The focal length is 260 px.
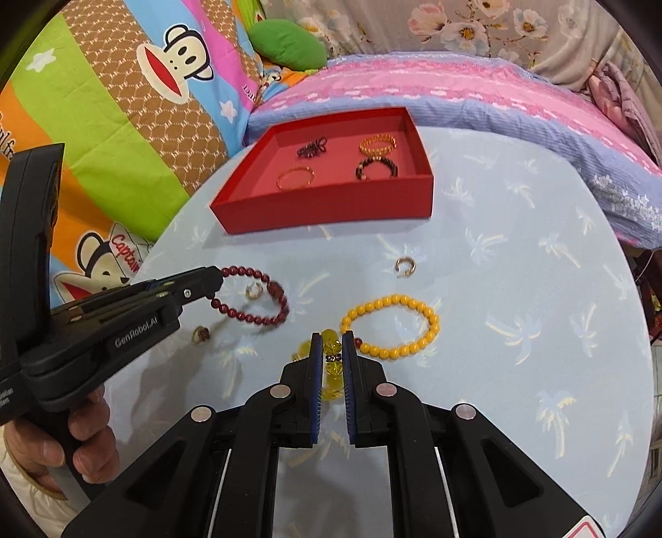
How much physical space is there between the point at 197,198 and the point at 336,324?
354 mm

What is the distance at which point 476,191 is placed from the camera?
0.254m

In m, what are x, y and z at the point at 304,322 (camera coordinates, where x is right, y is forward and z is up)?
(-0.023, 0.209, -0.036)

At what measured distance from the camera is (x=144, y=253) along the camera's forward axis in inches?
14.57

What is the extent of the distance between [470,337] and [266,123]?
0.587 metres

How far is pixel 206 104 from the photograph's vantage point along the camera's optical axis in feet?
1.279

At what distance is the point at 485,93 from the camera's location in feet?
1.329

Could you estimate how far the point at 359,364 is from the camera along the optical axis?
9.5 centimetres

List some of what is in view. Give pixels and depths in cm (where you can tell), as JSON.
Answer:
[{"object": "light blue tablecloth", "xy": [538, 290], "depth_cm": 17.0}, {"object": "yellow bead bracelet", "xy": [393, 327]}, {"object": "red tray", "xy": [327, 207], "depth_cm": 24.9}, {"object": "dark red bead bracelet", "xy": [253, 300]}]

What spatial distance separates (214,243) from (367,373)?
0.907ft

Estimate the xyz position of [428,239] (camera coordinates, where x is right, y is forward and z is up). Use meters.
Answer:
(0.091, 0.229, 0.037)

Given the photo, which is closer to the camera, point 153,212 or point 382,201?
point 382,201

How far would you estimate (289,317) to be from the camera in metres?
0.215

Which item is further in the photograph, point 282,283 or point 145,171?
point 145,171

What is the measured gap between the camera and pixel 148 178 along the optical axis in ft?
1.080

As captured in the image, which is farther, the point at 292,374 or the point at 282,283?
the point at 282,283

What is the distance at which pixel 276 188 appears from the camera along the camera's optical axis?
0.341 metres

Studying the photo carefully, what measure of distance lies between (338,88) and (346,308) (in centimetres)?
59.5
